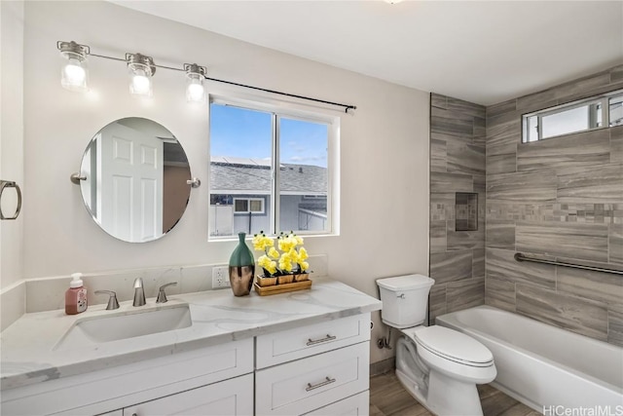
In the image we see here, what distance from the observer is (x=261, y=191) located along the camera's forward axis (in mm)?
1855

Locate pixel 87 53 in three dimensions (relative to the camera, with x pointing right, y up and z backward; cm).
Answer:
(-104, 71, -127)

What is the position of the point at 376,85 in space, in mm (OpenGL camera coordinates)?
(501, 949, -2129)

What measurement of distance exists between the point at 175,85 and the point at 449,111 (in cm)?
223

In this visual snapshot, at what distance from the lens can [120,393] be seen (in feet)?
3.04

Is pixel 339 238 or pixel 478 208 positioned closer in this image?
pixel 339 238

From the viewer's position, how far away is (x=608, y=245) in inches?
77.8

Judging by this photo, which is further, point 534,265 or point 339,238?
point 534,265

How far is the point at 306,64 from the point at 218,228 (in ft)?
4.04

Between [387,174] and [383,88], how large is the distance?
68 cm

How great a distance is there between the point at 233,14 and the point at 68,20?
75 centimetres

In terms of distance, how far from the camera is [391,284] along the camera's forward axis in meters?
2.02

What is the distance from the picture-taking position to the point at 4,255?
108 cm

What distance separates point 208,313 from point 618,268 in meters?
2.70

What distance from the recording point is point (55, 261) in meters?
1.27

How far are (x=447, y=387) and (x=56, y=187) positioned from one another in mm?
2412

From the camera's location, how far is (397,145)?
7.29 feet

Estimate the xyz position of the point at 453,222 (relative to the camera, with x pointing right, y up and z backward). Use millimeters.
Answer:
(1294, -133, -2514)

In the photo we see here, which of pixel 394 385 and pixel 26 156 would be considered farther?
pixel 394 385

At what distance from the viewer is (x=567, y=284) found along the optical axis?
2.18 meters

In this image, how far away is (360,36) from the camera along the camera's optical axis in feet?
5.29

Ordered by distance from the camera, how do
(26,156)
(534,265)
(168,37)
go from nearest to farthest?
(26,156), (168,37), (534,265)

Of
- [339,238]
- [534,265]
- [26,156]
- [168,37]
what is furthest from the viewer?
[534,265]
